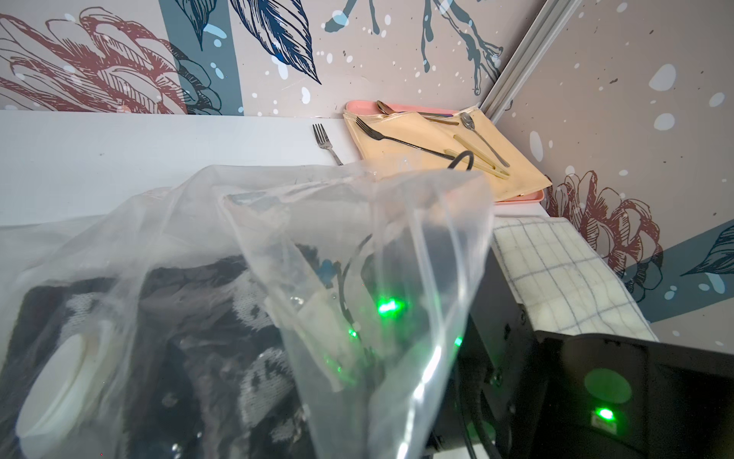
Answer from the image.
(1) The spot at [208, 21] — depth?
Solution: ~37.0 centimetres.
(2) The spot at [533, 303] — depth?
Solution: ~32.7 centimetres.
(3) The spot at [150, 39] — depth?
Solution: ~36.1 centimetres.
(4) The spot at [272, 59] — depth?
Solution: ~43.3 centimetres.
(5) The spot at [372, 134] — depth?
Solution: ~49.3 centimetres.
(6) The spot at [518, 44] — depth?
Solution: ~58.9 centimetres.
